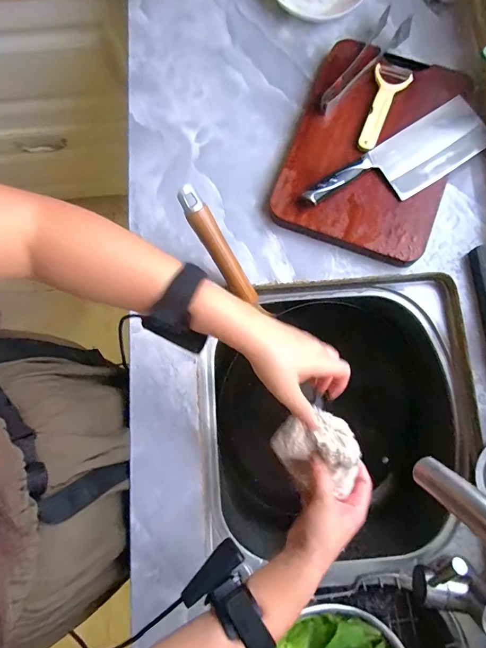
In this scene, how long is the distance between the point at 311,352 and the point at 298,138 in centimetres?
37.4

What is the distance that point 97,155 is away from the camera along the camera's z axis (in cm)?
123.4

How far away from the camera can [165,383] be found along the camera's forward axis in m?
0.53

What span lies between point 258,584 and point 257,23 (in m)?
0.84

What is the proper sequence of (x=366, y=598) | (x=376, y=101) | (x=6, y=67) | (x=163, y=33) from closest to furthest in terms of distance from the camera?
(x=366, y=598) → (x=376, y=101) → (x=163, y=33) → (x=6, y=67)

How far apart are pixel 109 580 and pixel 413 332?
0.63 m

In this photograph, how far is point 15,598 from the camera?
321mm

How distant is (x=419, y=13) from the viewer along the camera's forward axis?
62.7 centimetres

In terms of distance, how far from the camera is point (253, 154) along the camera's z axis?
1.983 feet

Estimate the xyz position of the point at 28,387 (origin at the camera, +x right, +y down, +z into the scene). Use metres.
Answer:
(-0.229, 0.069, 0.413)

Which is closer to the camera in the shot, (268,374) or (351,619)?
(268,374)

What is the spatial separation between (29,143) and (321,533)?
1300mm

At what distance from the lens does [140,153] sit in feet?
2.06

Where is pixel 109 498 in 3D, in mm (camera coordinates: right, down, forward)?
(-163, 214, 462)

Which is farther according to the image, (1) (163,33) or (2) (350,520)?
(1) (163,33)

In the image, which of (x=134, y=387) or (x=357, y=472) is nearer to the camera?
(x=357, y=472)

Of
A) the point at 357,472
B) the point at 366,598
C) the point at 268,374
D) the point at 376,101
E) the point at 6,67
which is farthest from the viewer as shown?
the point at 6,67

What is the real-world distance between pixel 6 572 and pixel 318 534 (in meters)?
0.28

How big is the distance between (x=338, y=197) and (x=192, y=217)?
22.7 centimetres

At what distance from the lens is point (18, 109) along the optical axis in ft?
3.43

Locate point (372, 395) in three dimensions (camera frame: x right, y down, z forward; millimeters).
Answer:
(258, 142, 718)

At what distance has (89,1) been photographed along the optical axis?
2.528 ft

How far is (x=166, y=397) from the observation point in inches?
20.79
